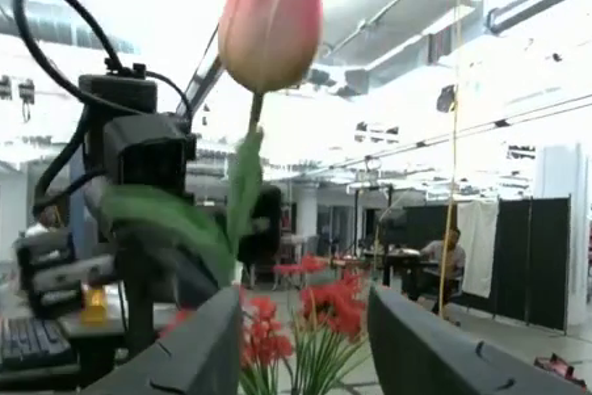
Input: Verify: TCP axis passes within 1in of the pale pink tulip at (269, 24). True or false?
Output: false
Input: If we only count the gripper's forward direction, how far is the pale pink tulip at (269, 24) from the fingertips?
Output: ~69mm
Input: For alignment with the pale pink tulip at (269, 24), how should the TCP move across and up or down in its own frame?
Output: left by 9mm, up by 73mm
